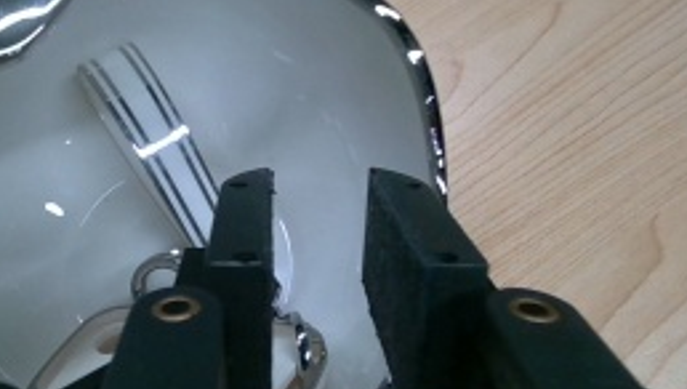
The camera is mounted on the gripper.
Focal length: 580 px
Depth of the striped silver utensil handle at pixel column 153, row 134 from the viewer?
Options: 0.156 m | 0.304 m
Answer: 0.156 m
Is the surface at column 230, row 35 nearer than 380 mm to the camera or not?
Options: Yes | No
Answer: Yes
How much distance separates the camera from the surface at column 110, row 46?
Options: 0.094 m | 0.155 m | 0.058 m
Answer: 0.155 m
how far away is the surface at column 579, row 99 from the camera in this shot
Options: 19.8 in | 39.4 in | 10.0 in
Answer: 10.0 in
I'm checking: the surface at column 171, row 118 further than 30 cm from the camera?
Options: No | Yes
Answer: No
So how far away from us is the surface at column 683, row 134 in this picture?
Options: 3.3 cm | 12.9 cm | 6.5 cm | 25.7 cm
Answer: 25.7 cm
